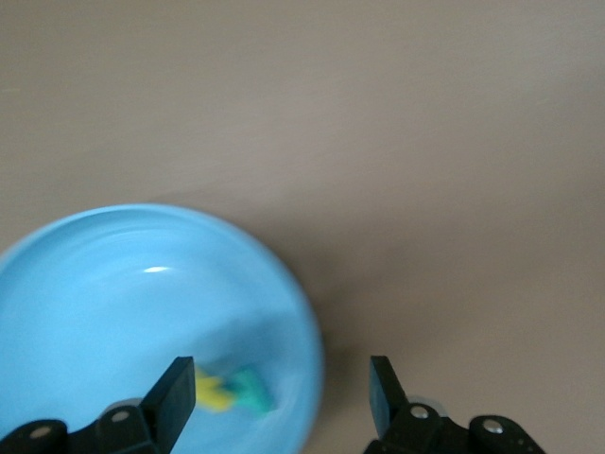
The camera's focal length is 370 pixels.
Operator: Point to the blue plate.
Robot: x=114, y=293
